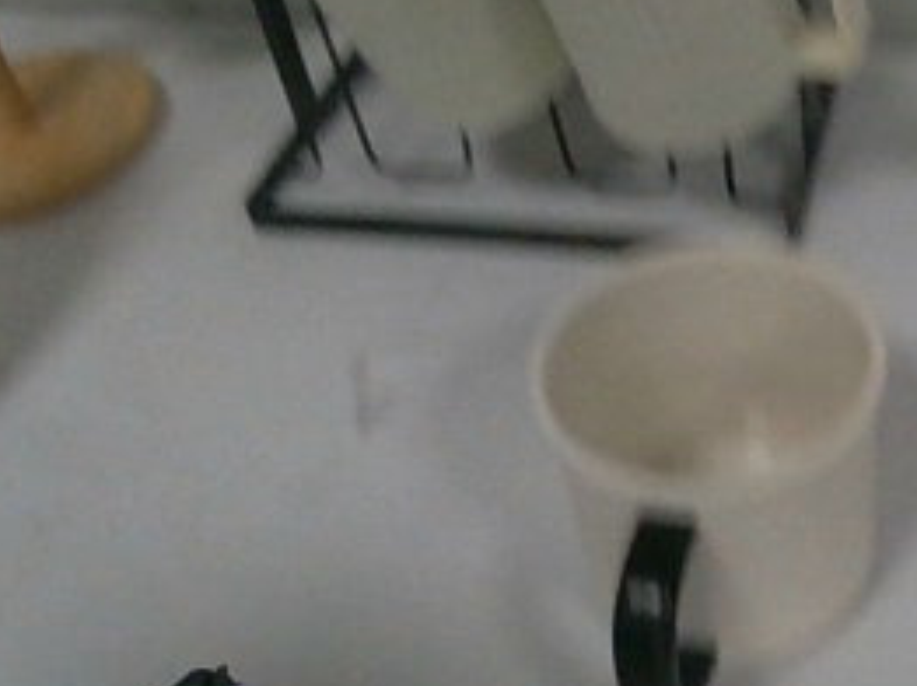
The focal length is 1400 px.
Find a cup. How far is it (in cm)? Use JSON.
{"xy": [712, 379], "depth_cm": 44.9}
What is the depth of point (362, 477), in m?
0.467
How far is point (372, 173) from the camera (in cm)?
58.1
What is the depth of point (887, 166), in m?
0.547
